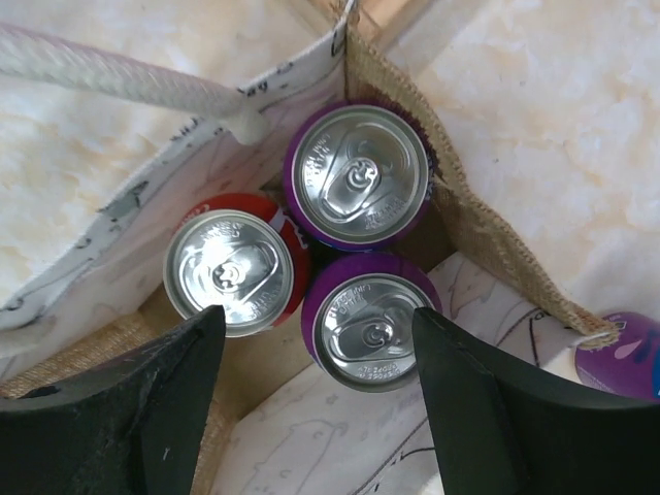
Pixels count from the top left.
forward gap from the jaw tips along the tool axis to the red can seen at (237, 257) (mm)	24
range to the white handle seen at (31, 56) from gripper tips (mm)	107
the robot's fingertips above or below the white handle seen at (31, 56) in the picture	below
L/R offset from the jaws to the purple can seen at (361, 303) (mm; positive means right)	17
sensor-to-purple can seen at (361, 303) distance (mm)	169
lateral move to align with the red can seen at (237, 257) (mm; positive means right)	-34
